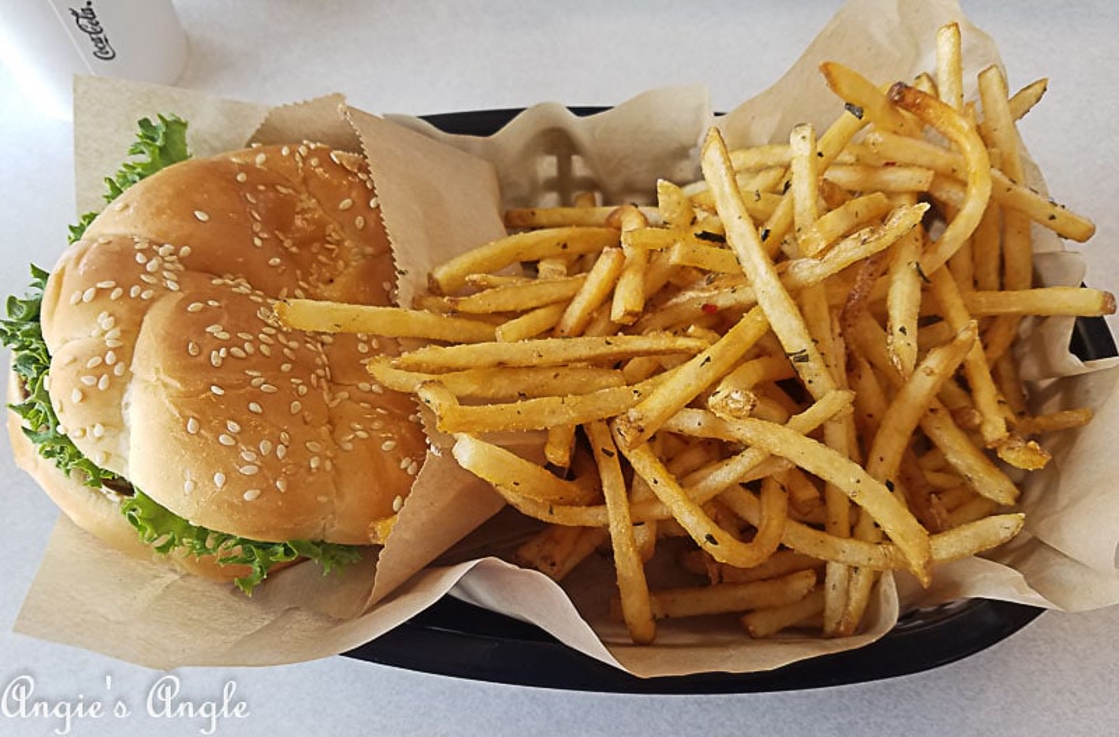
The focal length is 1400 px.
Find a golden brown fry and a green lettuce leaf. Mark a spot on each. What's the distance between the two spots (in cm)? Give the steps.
Golden brown fry: pixel (543, 351), depth ≈ 38.4 cm
Green lettuce leaf: pixel (228, 546), depth ≈ 39.4 cm
Gap across the image ≈ 10.4 cm
Depth gap = 39.4 - 38.4 = 1.0 cm
Distance = sqrt(gap across the image^2 + depth gap^2) = sqrt(10.4^2 + 1.0^2) = 10.4 cm
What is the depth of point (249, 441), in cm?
38.7
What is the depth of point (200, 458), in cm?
38.1
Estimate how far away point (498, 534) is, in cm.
43.7
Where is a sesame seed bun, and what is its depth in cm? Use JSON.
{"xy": [227, 354], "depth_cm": 39.1}
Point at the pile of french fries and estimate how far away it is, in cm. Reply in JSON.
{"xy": [758, 361], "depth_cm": 38.9}
